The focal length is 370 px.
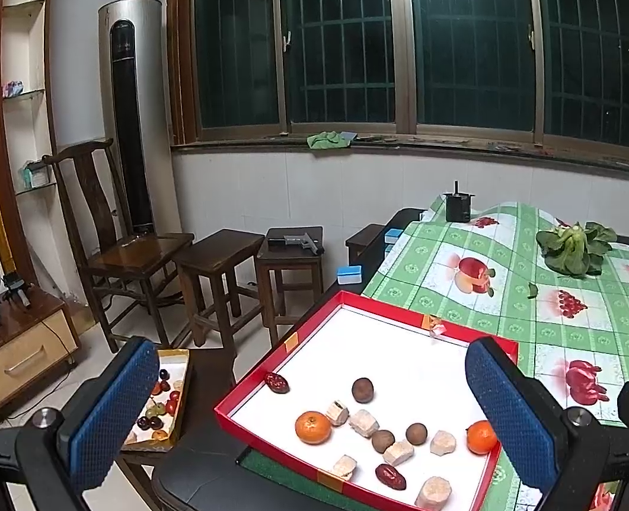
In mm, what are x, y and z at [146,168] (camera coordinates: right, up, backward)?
(-847, 426, -1663)

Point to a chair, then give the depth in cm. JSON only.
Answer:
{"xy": [222, 270], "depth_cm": 137.8}

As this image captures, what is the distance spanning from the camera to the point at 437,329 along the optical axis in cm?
43.9

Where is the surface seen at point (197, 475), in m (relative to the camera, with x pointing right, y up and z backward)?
(-0.106, -0.205, -0.281)

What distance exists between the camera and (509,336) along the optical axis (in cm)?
45.3

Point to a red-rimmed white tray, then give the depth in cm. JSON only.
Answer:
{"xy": [379, 306], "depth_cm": 48.6}

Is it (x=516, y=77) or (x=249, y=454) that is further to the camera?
(x=516, y=77)

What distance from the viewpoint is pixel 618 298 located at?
483 mm

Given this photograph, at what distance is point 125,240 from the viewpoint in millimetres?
1624

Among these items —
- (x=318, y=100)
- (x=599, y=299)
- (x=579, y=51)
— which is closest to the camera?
(x=599, y=299)

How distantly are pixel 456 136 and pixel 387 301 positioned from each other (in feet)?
4.082

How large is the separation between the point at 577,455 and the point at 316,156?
1.699 m

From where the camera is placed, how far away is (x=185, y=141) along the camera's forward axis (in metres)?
1.963

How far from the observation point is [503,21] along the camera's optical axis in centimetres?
124.3

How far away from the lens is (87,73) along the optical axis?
5.060 feet

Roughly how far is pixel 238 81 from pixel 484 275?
1746 mm

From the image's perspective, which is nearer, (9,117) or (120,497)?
(120,497)

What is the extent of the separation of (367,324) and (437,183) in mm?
1181

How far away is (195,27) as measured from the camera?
1748mm

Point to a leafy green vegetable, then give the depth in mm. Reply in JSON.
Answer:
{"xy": [574, 246], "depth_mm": 586}
